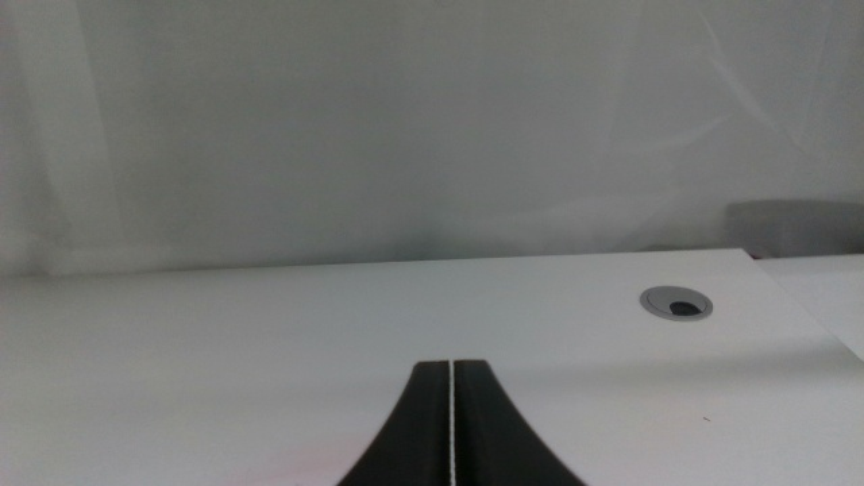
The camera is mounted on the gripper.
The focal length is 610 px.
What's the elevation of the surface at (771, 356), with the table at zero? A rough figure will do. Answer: It's 0 in up.
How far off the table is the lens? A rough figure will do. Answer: The camera is at 10 in.
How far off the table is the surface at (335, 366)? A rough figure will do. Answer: It's 0 in up.
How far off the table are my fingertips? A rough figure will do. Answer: The drop is 7 in.
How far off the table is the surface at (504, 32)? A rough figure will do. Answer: It's 8 in up.
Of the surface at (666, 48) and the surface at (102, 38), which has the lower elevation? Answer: The surface at (666, 48) is lower.
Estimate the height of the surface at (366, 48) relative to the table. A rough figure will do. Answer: Its height is 8 in.
